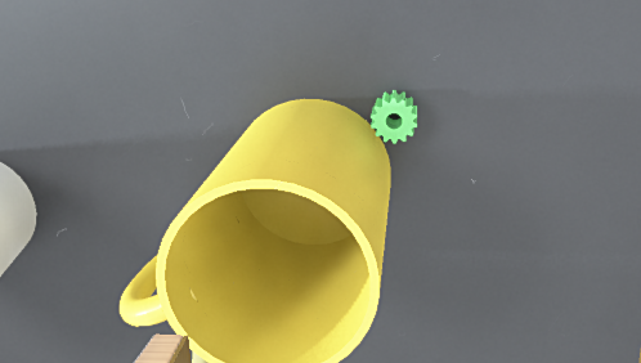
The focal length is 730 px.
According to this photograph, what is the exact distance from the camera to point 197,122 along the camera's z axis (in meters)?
0.350

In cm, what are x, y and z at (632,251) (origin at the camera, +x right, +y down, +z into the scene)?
(15.2, 3.5, 34.5)

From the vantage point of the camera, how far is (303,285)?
322mm

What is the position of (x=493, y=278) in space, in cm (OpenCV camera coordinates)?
(8.6, 4.8, 35.9)

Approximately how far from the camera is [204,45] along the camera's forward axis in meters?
0.337

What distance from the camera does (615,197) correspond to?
1.103ft

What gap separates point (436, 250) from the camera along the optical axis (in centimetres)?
35.7

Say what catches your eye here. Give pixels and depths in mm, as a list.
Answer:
- gear [394, 125]: 328 mm
- mug [277, 247]: 350 mm

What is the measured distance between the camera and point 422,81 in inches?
12.96

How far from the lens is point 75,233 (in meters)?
0.378

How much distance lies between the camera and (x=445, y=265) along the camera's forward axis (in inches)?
14.16
